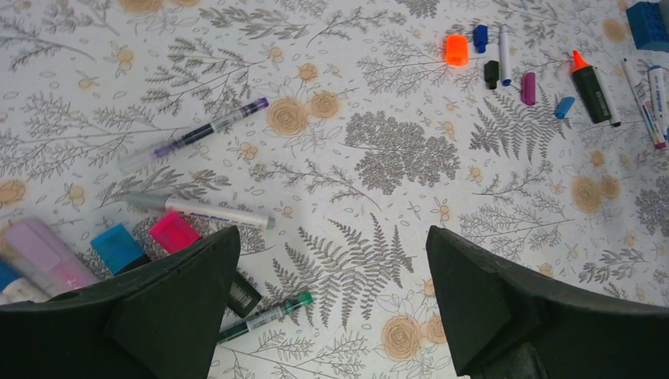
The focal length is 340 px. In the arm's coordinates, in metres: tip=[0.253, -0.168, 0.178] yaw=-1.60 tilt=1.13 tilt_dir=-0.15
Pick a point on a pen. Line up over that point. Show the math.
Pen: pixel (131, 163)
Where the gripper would land: (286, 257)
Offset right in the picture ≈ -0.135 m
Offset up in the picture ≈ 0.074 m
Picture right, in the arm's axes = (cos(yaw), sin(yaw)) = (cos(-1.60), sin(-1.60)) = (-0.029, -1.000)
Picture up, in the arm's axes = (-sin(yaw), cos(yaw)) = (1.000, -0.029)
Move = offset right · picture right + offset up · picture up = -0.135 · (-0.029, -1.000) + 0.074 · (1.000, -0.029) = (0.078, 0.133) m
New position = tip + move = (0.253, -0.168) + (0.078, 0.133) = (0.331, -0.035) m
Length of the move = √(0.078² + 0.133²) = 0.154 m
Lined up to begin with (within 0.02 m)? 0.154 ≥ 0.02, so no
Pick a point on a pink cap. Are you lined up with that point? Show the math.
Pink cap: pixel (173, 233)
Where the gripper would land: (286, 257)
Offset right in the picture ≈ -0.093 m
Offset up in the picture ≈ 0.015 m
Picture right, in the arm's axes = (cos(yaw), sin(yaw)) = (cos(-1.60), sin(-1.60)) = (-0.029, -1.000)
Picture up, in the arm's axes = (-sin(yaw), cos(yaw)) = (1.000, -0.029)
Move = offset right · picture right + offset up · picture up = -0.093 · (-0.029, -1.000) + 0.015 · (1.000, -0.029) = (0.018, 0.093) m
New position = tip + move = (0.253, -0.168) + (0.018, 0.093) = (0.271, -0.075) m
Length of the move = √(0.018² + 0.093²) = 0.095 m
Lined up (within 0.02 m)? 0.095 ≥ 0.02, so no
